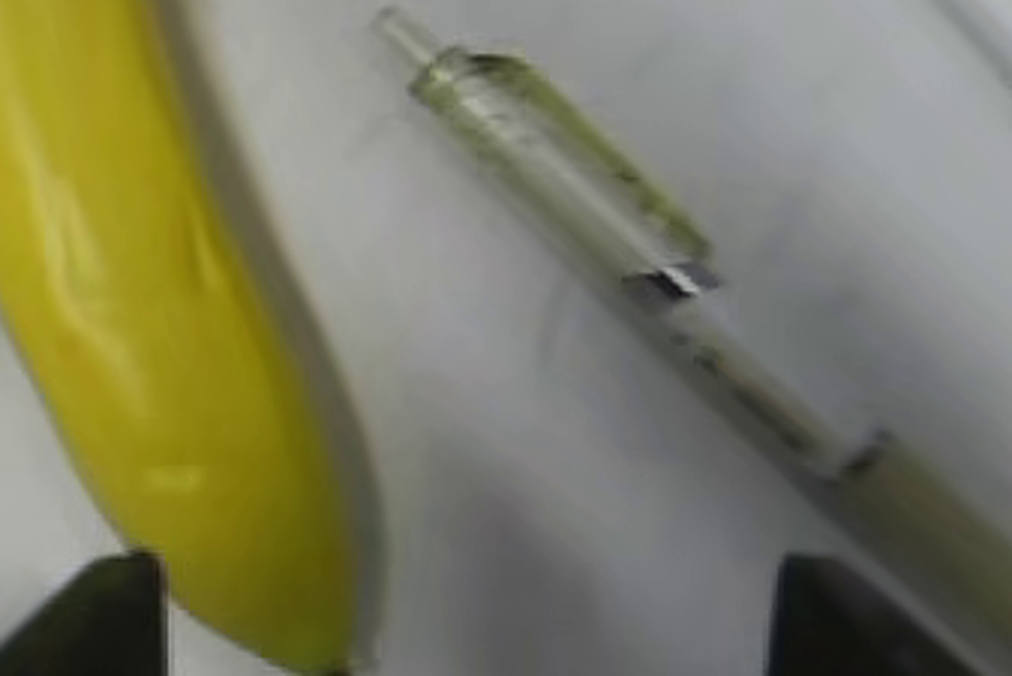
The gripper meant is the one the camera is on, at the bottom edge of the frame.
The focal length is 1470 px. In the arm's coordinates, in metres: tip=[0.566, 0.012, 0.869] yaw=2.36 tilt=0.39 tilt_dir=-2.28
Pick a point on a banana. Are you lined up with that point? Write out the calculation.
Banana: pixel (58, 127)
Spot straight below the gripper: (469, 496)
Offset right in the picture ≈ -0.054 m
Offset up in the picture ≈ 0.051 m
Picture right, in the arm's axes = (cos(yaw), sin(yaw)) = (cos(2.36), sin(2.36)) = (-0.710, 0.704)
Picture up, in the arm's axes = (-sin(yaw), cos(yaw)) = (-0.704, -0.710)
Move = offset right × picture right + offset up × picture up = -0.054 × (-0.710, 0.704) + 0.051 × (-0.704, -0.710) = (0.002, -0.074) m
Goal = tip + move = (0.566, 0.012) + (0.002, -0.074) = (0.568, -0.062) m
Distance to move = √(0.002² + (-0.074)²) = 0.074 m
Lined up (within 0.02 m)? 0.074 ≥ 0.02, so no
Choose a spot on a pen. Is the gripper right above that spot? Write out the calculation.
Pen: pixel (581, 187)
Spot straight below the gripper: (469, 496)
Offset right in the picture ≈ 0.016 m
Offset up in the picture ≈ 0.046 m
Picture right, in the arm's axes = (cos(yaw), sin(yaw)) = (cos(2.36), sin(2.36)) = (-0.710, 0.704)
Picture up, in the arm's axes = (-sin(yaw), cos(yaw)) = (-0.704, -0.710)
Move = offset right × picture right + offset up × picture up = 0.016 × (-0.710, 0.704) + 0.046 × (-0.704, -0.710) = (-0.044, -0.021) m
Goal = tip + move = (0.566, 0.012) + (-0.044, -0.021) = (0.522, -0.009) m
Distance to move = √((-0.044)² + (-0.021)²) = 0.049 m
Lined up (within 0.02 m)? 0.049 ≥ 0.02, so no
